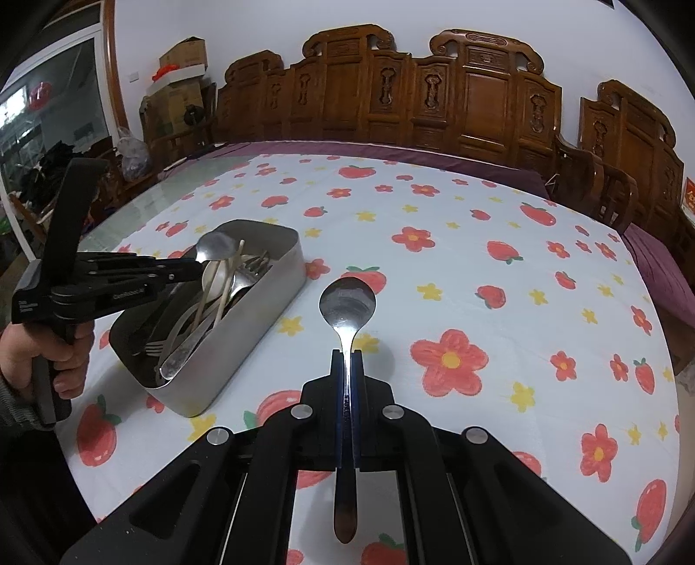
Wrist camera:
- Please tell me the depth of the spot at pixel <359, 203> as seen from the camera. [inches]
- 16.5 in
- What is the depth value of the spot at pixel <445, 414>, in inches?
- 7.0 in
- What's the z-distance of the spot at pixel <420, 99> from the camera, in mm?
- 939 mm
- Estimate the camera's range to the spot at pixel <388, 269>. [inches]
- 11.7 in
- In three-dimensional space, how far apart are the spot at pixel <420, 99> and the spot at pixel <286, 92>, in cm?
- 77.9 cm
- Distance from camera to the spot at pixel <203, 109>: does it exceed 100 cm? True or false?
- true
